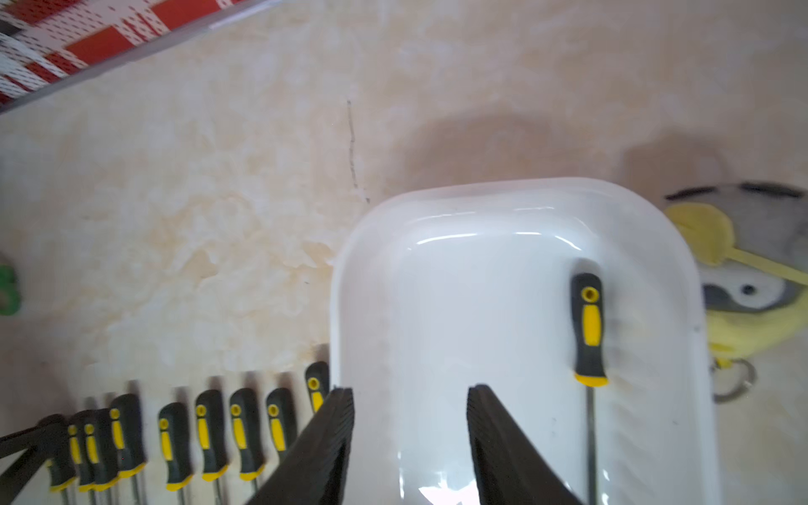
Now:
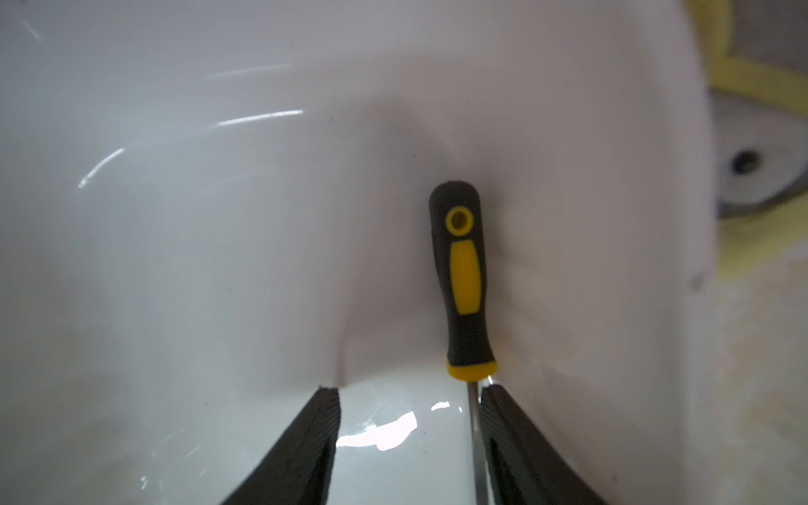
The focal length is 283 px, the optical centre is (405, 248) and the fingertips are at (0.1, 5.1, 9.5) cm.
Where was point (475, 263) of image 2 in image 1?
[598, 317]
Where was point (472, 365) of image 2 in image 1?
[591, 376]
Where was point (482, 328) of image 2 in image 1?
[599, 355]
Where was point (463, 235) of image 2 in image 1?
[592, 302]
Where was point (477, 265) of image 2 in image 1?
[599, 319]
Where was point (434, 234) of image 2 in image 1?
[574, 299]
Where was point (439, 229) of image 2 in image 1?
[577, 297]
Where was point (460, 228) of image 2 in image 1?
[590, 298]
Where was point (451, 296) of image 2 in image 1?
[582, 334]
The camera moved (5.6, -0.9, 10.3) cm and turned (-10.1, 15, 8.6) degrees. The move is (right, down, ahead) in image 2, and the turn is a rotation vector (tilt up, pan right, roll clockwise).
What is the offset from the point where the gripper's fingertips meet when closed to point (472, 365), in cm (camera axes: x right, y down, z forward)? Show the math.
Match in image 1: (591, 376)
Lens distortion: small
Corrected for the turn = (591, 376) rotated by (10.1, -15, -8.6) degrees = (503, 289)
Parallax in y = 289 - 365 = -76 px
Pixels from centre = 289 - 248 = 41 px
Depth = (focal length * move down - pixels from centre * move ahead) / parallax = (283 * (-0.9) - 41 * 10.3) / (-76) = (-254.7 - 422.3) / (-76) = -677 / (-76) = 8.9 cm
Right of the camera ~ 2.1 cm
Down from the camera ~ 3.4 cm
From the fingertips = (right, down, depth) - fingertips = (2.1, 3.4, 8.9) - (0.1, 5.1, 9.5) = (2.0, -1.7, -0.6) cm
Between the fingers? maybe
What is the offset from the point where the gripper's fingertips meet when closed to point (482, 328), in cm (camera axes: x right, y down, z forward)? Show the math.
Match in image 1: (599, 355)
Lens distortion: small
Corrected for the turn = (599, 355) rotated by (10.1, -15, -8.6) degrees = (508, 271)
Parallax in y = 271 - 328 = -57 px
Pixels from centre = 271 - 248 = 23 px
Depth = (focal length * move down - pixels from centre * move ahead) / parallax = (283 * (-0.9) - 23 * 10.3) / (-57) = (-254.7 - 236.9) / (-57) = -491.6 / (-57) = 8.6 cm
Right of the camera ~ 2.4 cm
Down from the camera ~ 2.2 cm
From the fingertips = (right, down, depth) - fingertips = (2.4, 2.2, 8.6) - (0.1, 5.1, 9.5) = (2.3, -2.9, -0.9) cm
Between the fingers? no
